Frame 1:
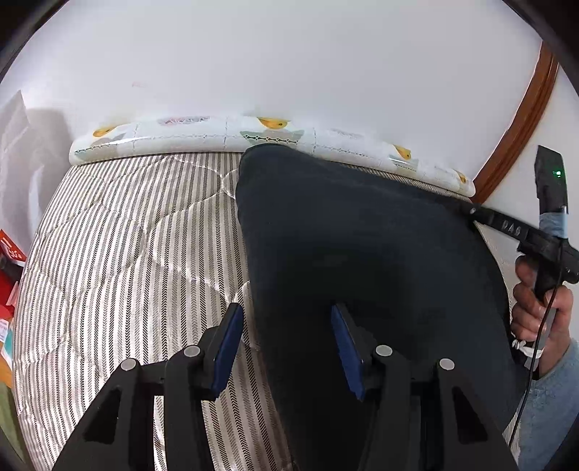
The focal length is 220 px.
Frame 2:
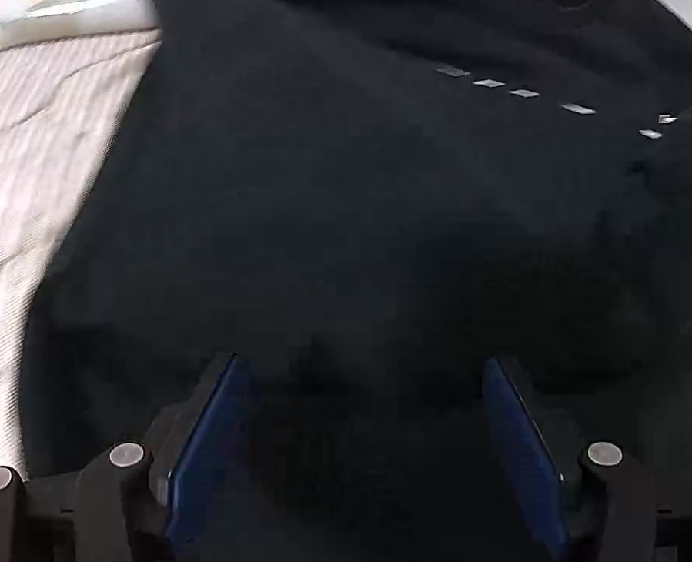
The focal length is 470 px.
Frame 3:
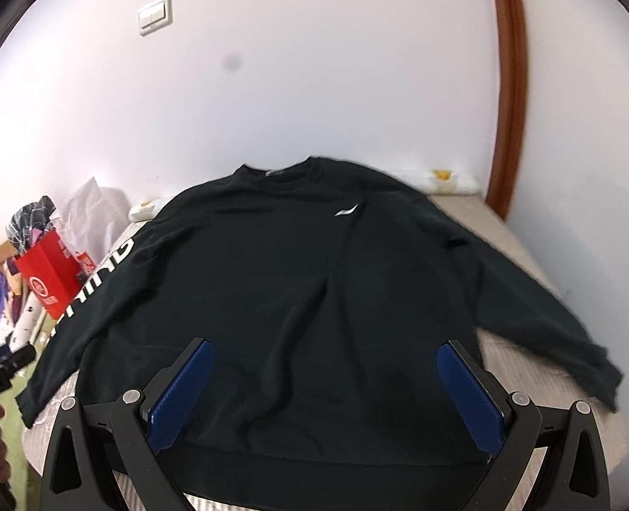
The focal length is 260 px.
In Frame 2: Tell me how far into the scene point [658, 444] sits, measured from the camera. About 157 mm from the camera.
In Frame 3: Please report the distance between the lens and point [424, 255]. 329 mm.
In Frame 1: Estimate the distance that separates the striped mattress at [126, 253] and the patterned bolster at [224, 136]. roughly 185 mm
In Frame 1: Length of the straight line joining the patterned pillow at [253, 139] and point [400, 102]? Around 277 mm.
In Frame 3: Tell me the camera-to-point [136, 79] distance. It's 403 mm away.
